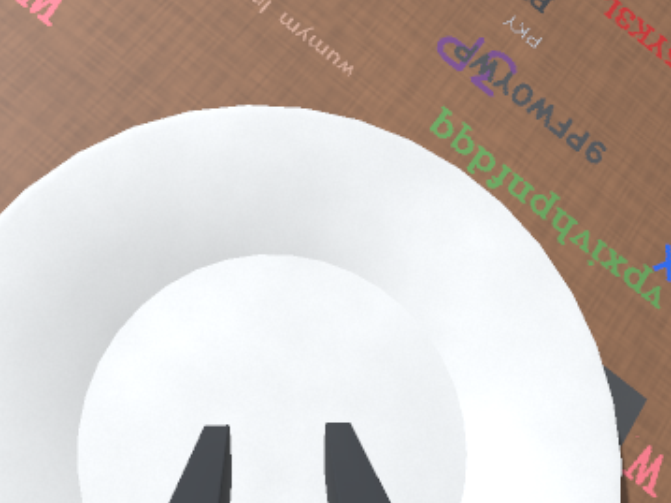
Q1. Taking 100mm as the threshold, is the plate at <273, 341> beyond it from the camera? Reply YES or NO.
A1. YES

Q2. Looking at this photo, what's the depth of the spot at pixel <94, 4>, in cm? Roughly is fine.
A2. 23cm

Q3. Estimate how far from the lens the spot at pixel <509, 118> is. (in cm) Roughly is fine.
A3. 25cm

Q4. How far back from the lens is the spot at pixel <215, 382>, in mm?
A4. 198mm

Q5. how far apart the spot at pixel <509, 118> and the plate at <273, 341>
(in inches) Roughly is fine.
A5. 5in

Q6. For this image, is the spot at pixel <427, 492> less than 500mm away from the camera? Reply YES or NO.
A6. YES

